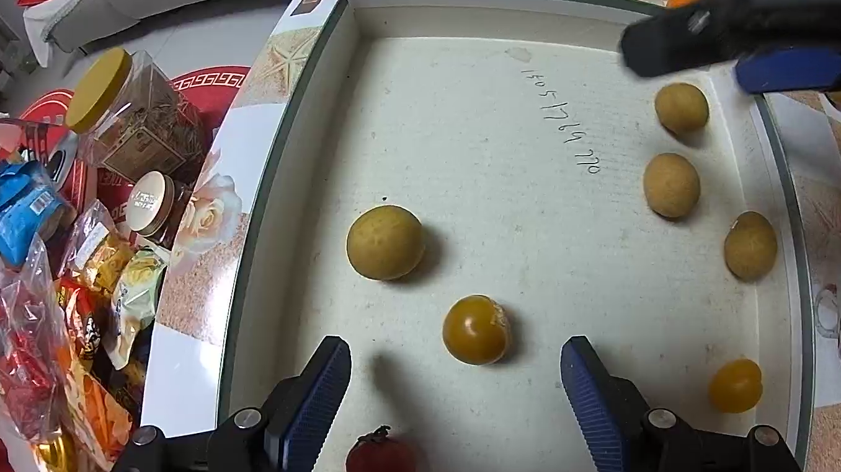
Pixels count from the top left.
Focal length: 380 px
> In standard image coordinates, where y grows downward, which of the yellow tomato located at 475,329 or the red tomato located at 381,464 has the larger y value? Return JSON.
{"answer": "the red tomato"}
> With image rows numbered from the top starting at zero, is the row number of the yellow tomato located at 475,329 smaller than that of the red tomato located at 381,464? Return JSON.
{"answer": "yes"}
